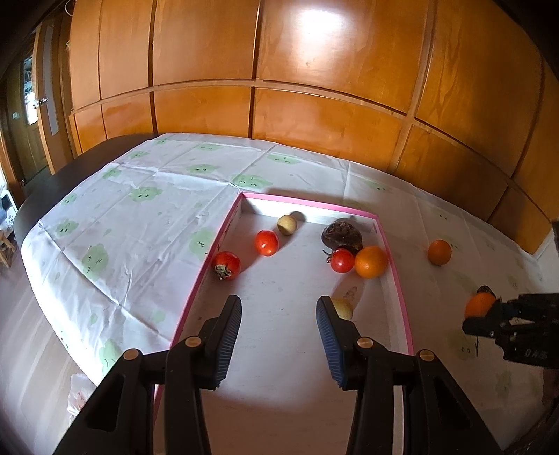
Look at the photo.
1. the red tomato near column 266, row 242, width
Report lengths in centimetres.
2.5cm
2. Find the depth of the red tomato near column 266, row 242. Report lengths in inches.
8.7in
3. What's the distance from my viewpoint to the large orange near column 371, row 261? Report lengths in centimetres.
20.7cm
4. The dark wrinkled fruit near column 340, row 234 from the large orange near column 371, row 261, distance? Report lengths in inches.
1.9in
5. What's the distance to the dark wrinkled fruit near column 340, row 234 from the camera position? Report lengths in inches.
9.2in
